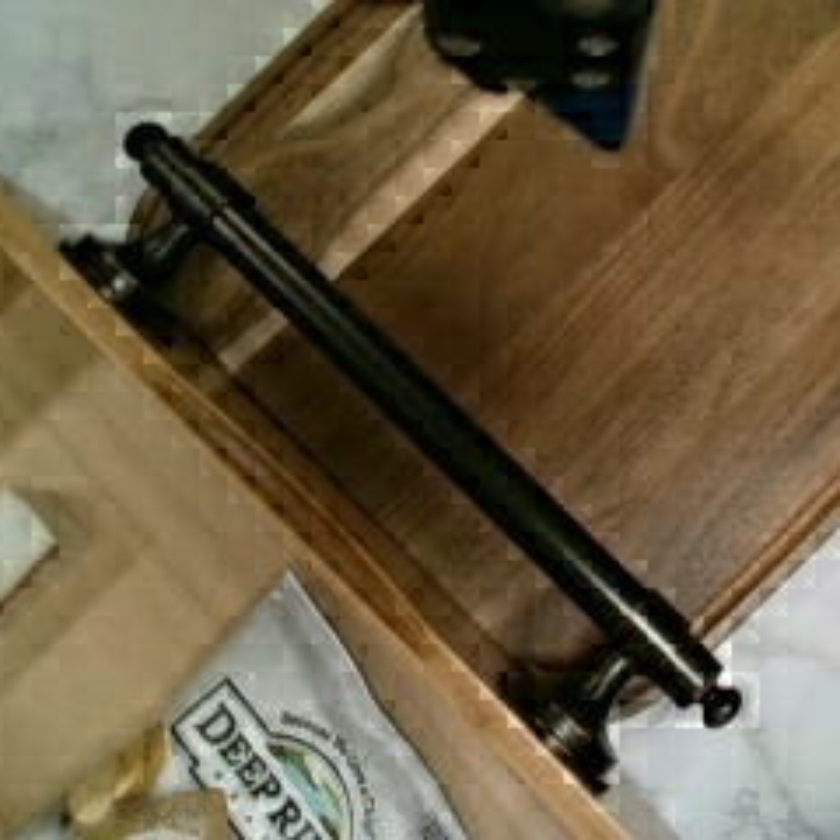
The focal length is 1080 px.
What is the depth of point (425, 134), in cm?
47.1
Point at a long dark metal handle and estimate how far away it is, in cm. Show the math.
Pixel: (211, 201)
Opposite edges: (136, 129), (734, 713)
Span in pixels = sqrt((734 - 136)**2 + (713 - 129)**2) = 836 px
True span ~ 30.0 cm
Distance from the camera = focal length * true span / span in pixels = 1080 * 30.0 / 836 = 38.8 cm
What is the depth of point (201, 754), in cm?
39.5
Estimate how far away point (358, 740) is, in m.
0.402
